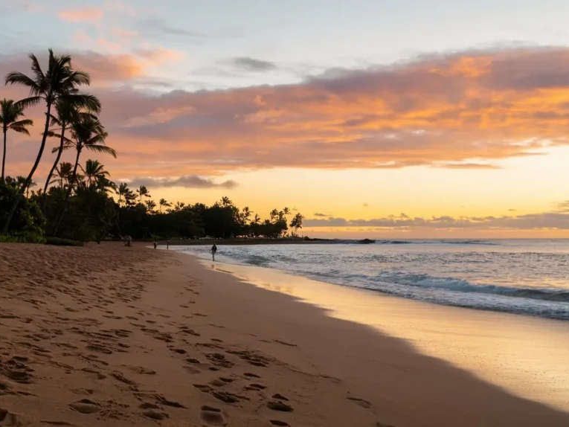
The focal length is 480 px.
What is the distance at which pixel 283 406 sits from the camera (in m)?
3.78

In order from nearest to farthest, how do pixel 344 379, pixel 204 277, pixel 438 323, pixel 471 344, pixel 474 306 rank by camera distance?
pixel 344 379
pixel 471 344
pixel 438 323
pixel 474 306
pixel 204 277

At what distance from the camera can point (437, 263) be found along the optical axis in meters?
33.5

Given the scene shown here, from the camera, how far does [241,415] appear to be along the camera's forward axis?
3.46 metres

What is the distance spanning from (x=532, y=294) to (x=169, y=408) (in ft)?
48.6

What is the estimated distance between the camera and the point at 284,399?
3973mm

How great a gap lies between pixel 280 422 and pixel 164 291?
8102 mm

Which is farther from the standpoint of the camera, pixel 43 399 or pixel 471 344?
pixel 471 344

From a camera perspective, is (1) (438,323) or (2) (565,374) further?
(1) (438,323)

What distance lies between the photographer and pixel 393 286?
1723cm

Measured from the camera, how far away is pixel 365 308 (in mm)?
11161

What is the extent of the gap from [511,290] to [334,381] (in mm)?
13288

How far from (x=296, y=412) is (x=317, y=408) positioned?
274mm

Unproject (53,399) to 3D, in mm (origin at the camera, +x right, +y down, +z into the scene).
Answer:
(-1474, 1182, 3028)

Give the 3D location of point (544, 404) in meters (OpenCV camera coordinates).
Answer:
(2.44, 1.79, 4.64)

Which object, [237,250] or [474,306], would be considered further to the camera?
[237,250]

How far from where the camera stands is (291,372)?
495cm

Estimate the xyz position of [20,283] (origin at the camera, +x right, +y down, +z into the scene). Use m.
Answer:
(-4.38, 1.17, 7.86)

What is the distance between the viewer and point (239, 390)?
4.04 meters

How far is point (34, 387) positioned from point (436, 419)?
308 centimetres

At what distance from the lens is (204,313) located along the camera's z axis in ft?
27.5

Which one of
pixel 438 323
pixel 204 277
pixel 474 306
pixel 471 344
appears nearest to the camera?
pixel 471 344

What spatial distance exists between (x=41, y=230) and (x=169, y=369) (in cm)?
2920
